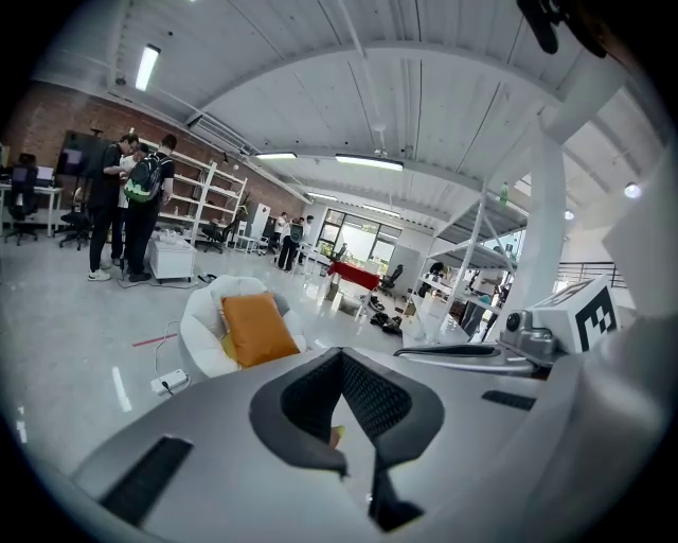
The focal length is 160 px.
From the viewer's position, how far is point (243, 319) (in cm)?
91.0

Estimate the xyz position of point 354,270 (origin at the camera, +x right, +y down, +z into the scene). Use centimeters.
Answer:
(23.9, 2.6, 270.2)

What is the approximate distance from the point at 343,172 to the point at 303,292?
10.443 ft

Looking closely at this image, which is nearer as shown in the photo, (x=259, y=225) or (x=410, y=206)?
(x=410, y=206)

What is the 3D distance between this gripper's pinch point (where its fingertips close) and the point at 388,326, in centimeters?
261.2

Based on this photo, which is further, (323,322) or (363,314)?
(363,314)

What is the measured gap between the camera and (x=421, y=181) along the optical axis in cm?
293.1

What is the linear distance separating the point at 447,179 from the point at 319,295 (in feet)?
10.39

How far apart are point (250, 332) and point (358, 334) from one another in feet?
5.29

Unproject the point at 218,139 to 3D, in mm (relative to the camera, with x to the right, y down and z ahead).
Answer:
(-2917, -3125, 2625)

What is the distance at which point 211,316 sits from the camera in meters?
0.84

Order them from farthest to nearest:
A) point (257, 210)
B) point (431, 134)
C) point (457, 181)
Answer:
point (257, 210), point (457, 181), point (431, 134)

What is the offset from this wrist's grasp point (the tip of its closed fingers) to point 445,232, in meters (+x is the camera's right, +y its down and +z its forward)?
(1.717, -0.656, 2.205)

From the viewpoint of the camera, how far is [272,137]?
2806mm

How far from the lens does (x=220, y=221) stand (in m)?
3.99

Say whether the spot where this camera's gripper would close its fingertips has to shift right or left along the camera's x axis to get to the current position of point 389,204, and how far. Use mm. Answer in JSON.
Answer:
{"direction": "right", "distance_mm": 1423}

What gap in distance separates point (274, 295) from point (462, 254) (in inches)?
74.94

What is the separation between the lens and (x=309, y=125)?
2.24 meters

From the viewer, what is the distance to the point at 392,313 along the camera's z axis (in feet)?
11.51

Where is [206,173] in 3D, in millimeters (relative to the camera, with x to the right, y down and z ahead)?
(-3354, -2404, 2924)

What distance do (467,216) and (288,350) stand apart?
218.3cm

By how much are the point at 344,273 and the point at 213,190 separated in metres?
3.97

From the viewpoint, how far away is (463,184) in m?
2.07

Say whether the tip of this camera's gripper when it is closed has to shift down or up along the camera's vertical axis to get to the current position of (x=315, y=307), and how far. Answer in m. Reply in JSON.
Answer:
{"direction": "down", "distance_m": 0.572}

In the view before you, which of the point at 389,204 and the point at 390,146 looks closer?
the point at 390,146

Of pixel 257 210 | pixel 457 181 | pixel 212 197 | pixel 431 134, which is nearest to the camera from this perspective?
pixel 431 134

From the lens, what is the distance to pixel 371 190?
4.37 metres
